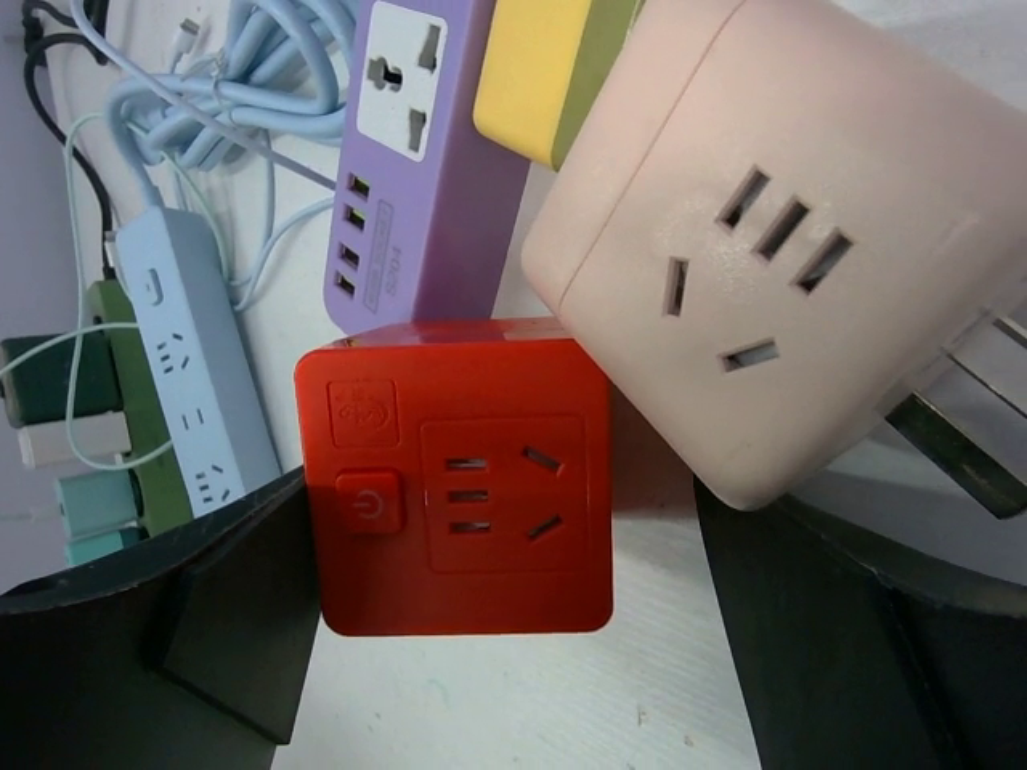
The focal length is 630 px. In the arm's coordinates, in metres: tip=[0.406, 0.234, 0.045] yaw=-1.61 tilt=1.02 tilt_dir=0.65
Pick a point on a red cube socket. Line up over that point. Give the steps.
Red cube socket: pixel (458, 437)
Going straight down, the gripper lands at: (520, 470)
Error right in the picture ≈ 0.015 m (measured parallel to the ground, though from here the point appears left of the landing spot)
Error up in the picture ≈ 0.016 m
Picture right, in the arm's axes = (cos(yaw), sin(yaw)) = (cos(-1.61), sin(-1.61)) = (-0.039, -0.999)
Picture up, in the arm's axes = (-sin(yaw), cos(yaw)) = (0.999, -0.039)
Move = error right × picture right + error up × picture up = 0.015 × (-0.039, -0.999) + 0.016 × (0.999, -0.039) = (0.015, -0.016) m
New position = tip + move = (0.406, 0.234) + (0.015, -0.016) = (0.421, 0.218) m
Distance to move = √(0.015² + (-0.016)²) = 0.022 m
Lined up before the move (within 0.02 m)? 0.022 ≥ 0.02, so no
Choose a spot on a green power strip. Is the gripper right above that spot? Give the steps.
Green power strip: pixel (166, 501)
Going straight down, the gripper lands at: (520, 470)
Error right in the picture ≈ -0.389 m
Error up in the picture ≈ -0.106 m
Picture right, in the arm's axes = (cos(yaw), sin(yaw)) = (cos(-1.61), sin(-1.61)) = (-0.039, -0.999)
Picture up, in the arm's axes = (-sin(yaw), cos(yaw)) = (0.999, -0.039)
Move = error right × picture right + error up × picture up = -0.389 × (-0.039, -0.999) + (-0.106) × (0.999, -0.039) = (-0.091, 0.393) m
New position = tip + move = (0.406, 0.234) + (-0.091, 0.393) = (0.315, 0.627) m
Distance to move = √((-0.091)² + 0.393²) = 0.403 m
Lined up (within 0.02 m)? 0.403 ≥ 0.02, so no
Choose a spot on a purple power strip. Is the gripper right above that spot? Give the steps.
Purple power strip: pixel (422, 228)
Going straight down, the gripper lands at: (520, 470)
Error right in the picture ≈ -0.036 m
Error up in the picture ≈ 0.059 m
Picture right, in the arm's axes = (cos(yaw), sin(yaw)) = (cos(-1.61), sin(-1.61)) = (-0.039, -0.999)
Picture up, in the arm's axes = (-sin(yaw), cos(yaw)) = (0.999, -0.039)
Move = error right × picture right + error up × picture up = -0.036 × (-0.039, -0.999) + 0.059 × (0.999, -0.039) = (0.060, 0.034) m
New position = tip + move = (0.406, 0.234) + (0.060, 0.034) = (0.466, 0.268) m
Distance to move = √(0.060² + 0.034²) = 0.069 m
Lined up (within 0.02 m)? 0.069 ≥ 0.02, so no
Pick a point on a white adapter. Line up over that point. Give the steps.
White adapter: pixel (779, 225)
Going straight down, the gripper lands at: (520, 470)
Error right in the picture ≈ 0.070 m
Error up in the picture ≈ 0.050 m
Picture right, in the arm's axes = (cos(yaw), sin(yaw)) = (cos(-1.61), sin(-1.61)) = (-0.039, -0.999)
Picture up, in the arm's axes = (-sin(yaw), cos(yaw)) = (0.999, -0.039)
Move = error right × picture right + error up × picture up = 0.070 × (-0.039, -0.999) + 0.050 × (0.999, -0.039) = (0.047, -0.072) m
New position = tip + move = (0.406, 0.234) + (0.047, -0.072) = (0.453, 0.162) m
Distance to move = √(0.047² + (-0.072)²) = 0.086 m
Lined up before the move (within 0.02 m)? 0.086 ≥ 0.02, so no
